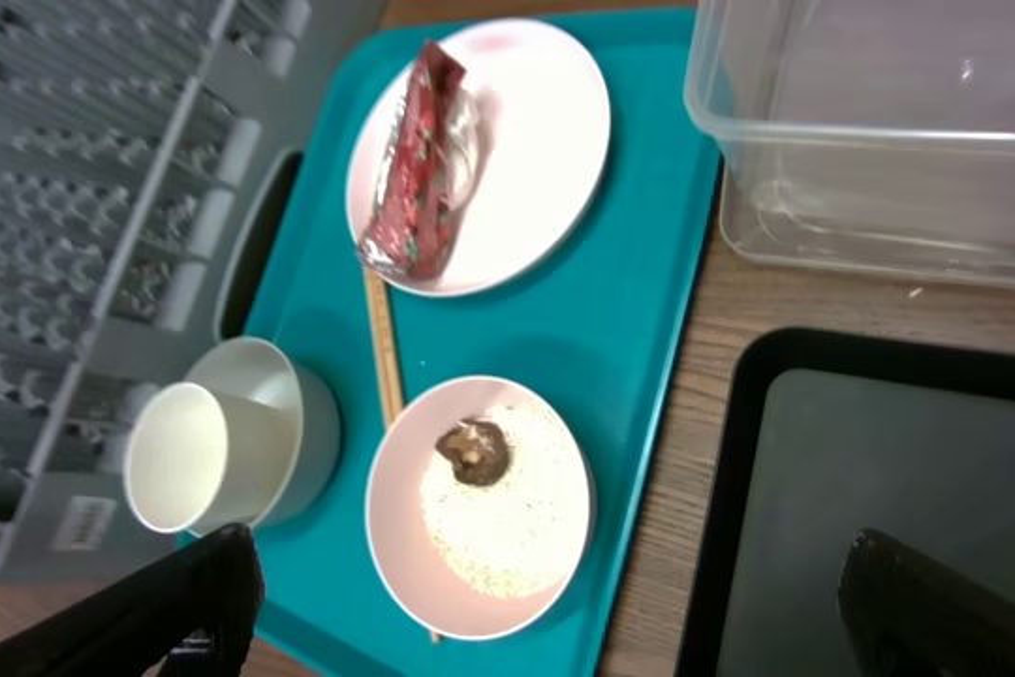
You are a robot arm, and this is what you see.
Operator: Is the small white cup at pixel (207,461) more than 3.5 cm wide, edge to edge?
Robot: yes
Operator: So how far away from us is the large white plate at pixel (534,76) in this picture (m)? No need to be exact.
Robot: Approximately 0.39 m.
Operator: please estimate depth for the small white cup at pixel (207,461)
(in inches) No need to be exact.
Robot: About 12 in from the camera.
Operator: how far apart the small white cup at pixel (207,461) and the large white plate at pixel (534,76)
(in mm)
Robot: Roughly 292 mm.
